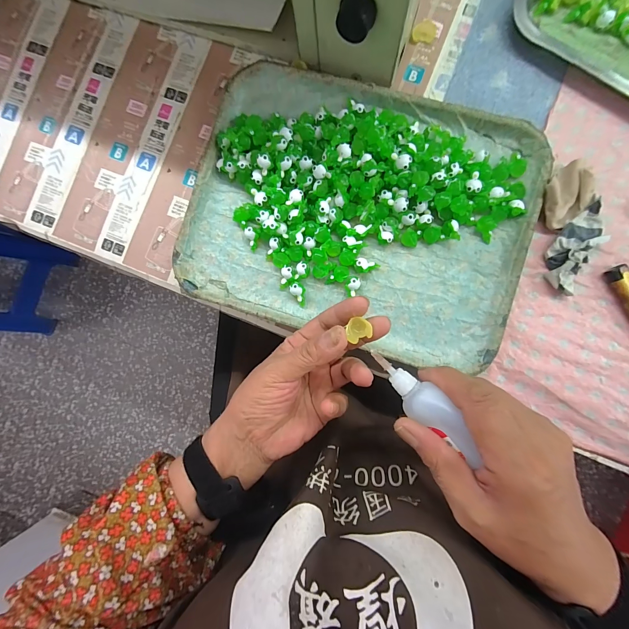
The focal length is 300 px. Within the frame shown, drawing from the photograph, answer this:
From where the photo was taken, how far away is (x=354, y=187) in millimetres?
305

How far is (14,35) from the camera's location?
38.0 centimetres

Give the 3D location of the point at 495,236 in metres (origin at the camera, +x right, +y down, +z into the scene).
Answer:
(0.187, -0.080, 0.311)

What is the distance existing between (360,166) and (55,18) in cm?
43.1

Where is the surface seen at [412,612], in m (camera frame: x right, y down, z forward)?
(0.057, 0.174, 0.179)

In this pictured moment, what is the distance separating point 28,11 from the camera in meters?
0.378

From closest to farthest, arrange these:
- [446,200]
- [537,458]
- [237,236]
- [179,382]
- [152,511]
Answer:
[537,458], [152,511], [446,200], [237,236], [179,382]

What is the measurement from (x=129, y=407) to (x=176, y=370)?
0.236 meters

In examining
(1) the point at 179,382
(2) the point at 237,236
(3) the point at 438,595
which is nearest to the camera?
(3) the point at 438,595

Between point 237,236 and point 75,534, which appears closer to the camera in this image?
point 75,534

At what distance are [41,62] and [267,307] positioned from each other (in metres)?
0.422

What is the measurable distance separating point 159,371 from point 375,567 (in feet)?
3.664

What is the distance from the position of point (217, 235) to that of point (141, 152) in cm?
14.0

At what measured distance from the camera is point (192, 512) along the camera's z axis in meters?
0.241

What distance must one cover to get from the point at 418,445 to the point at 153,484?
207mm

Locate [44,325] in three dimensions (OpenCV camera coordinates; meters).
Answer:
(-1.035, 0.042, 1.170)

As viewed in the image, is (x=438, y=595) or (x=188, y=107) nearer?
(x=438, y=595)

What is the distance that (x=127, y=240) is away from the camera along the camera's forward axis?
0.354 m

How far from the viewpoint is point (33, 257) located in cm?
109.6

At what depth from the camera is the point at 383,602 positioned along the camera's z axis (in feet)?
0.624

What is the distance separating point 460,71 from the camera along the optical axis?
325mm

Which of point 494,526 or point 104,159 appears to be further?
point 104,159

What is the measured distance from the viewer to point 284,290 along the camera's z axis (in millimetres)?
328
